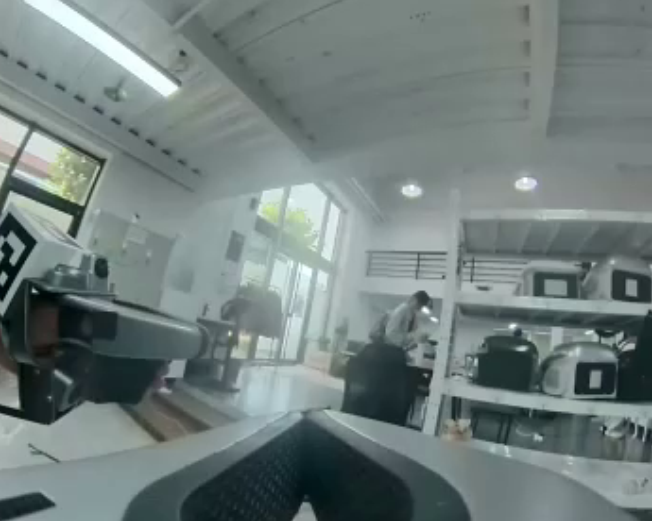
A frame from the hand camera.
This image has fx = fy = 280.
By my estimate, the point at (x=137, y=157) is 286 cm from the camera.
Along the camera's viewing axis, the point at (x=350, y=167) is 253 cm out.
Behind the point at (x=373, y=87), at a greater camera distance, sits the point at (x=337, y=140), by 68 cm.
Along the camera's viewing axis, the point at (x=259, y=134) is 265 cm out.
The point at (x=137, y=157) lies at a distance from the point at (x=350, y=167) of about 246 cm.
The distance between the lens and the point at (x=76, y=191) is 258 cm.
The distance between the lens and the point at (x=191, y=429) is 211 cm.
The distance from the point at (x=191, y=429) to the point at (x=337, y=140) is 293 cm.
